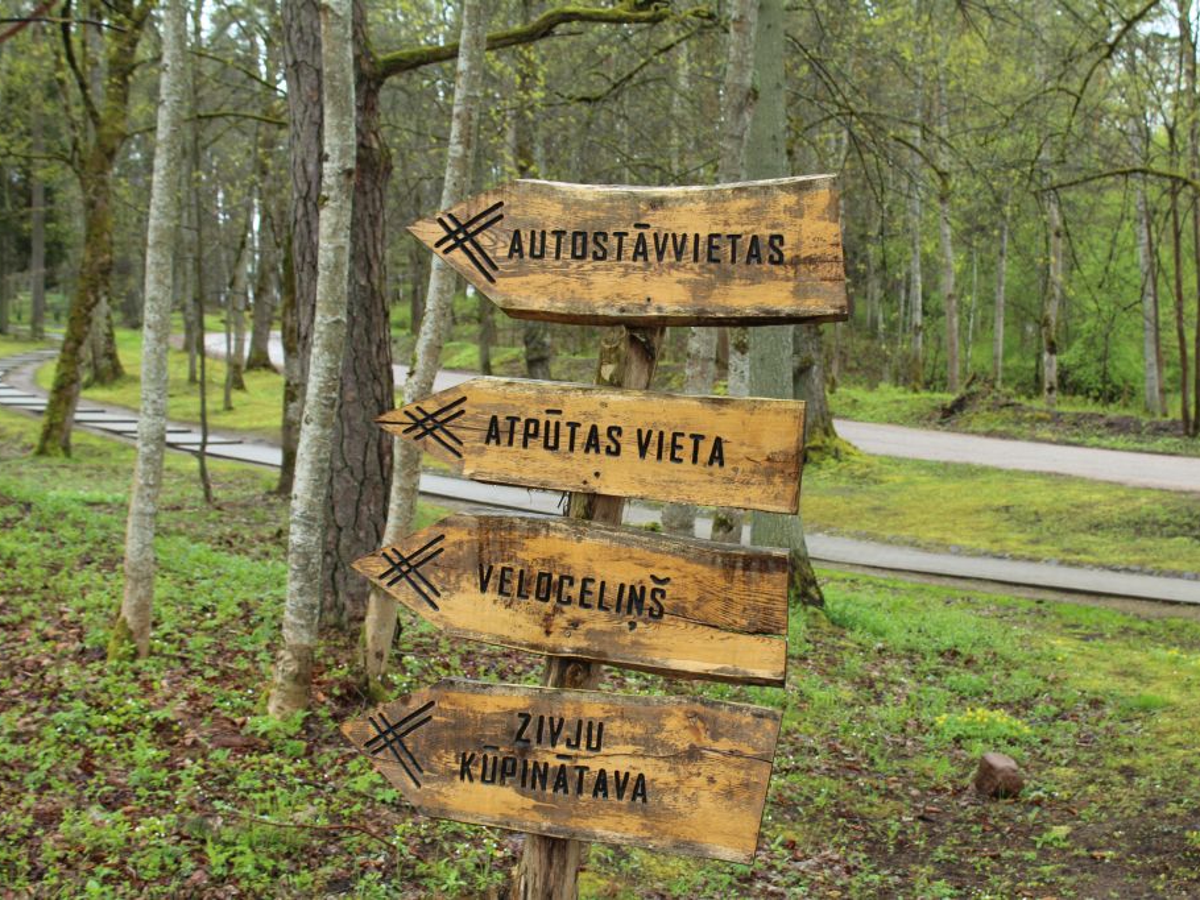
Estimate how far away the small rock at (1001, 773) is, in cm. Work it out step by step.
Edge pixels: (973, 777), (1024, 777)
Actual size ≈ 29.8 cm
Size in pixels = 1024 - 973 = 51 px
Focal length ≈ 1090 px
Depth = focal length × actual size / size in pixels = 1090 × 29.8 / 51 = 636.9 cm
